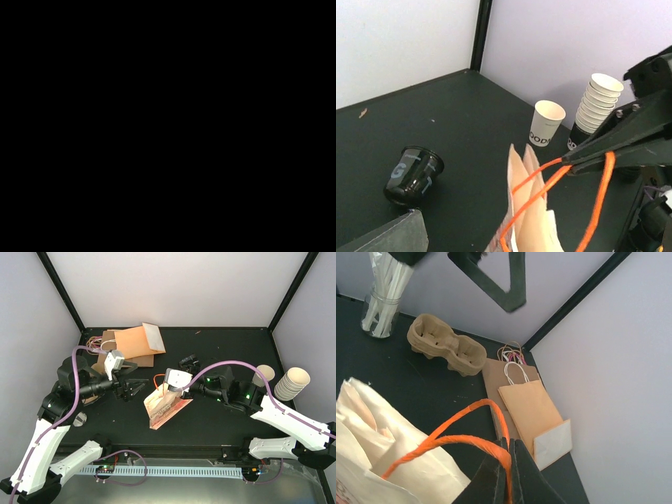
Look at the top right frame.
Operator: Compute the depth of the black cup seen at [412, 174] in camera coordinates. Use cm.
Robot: About 48.3 cm
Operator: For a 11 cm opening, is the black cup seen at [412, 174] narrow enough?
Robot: Yes
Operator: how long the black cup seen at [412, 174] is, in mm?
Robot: About 114 mm
